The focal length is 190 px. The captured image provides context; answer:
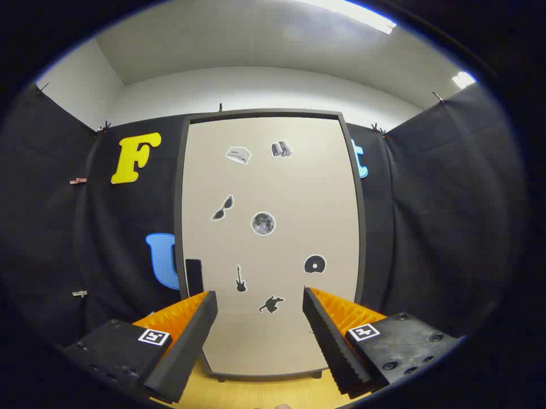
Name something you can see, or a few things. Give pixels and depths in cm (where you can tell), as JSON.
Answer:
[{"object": "dark upright handle", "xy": [194, 276], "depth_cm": 31.2}, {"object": "tall cabinet", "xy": [270, 244], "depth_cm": 33.3}, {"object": "pale wooden tabletop", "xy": [253, 393]}]

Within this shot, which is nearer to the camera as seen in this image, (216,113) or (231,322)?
(231,322)

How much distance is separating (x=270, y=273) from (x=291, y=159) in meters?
0.260

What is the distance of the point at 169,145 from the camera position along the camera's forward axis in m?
0.819

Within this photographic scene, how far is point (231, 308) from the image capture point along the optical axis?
304mm

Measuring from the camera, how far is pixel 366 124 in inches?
47.45

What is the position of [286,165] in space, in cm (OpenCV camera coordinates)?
(2.9, -9.0, 36.7)

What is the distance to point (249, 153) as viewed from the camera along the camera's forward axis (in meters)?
0.371

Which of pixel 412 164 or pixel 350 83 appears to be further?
pixel 350 83

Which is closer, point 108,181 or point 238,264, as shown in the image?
point 238,264

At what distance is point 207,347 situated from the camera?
0.281 metres

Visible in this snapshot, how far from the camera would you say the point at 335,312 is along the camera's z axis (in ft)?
0.326

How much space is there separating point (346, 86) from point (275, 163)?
65.08 inches

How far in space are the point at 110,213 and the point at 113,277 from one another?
15.57 inches

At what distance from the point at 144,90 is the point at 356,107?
1.717 meters

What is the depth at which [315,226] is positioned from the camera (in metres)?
0.342

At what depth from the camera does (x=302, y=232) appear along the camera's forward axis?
33.9 centimetres

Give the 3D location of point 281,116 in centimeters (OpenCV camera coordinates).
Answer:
(2.4, -24.2, 40.0)
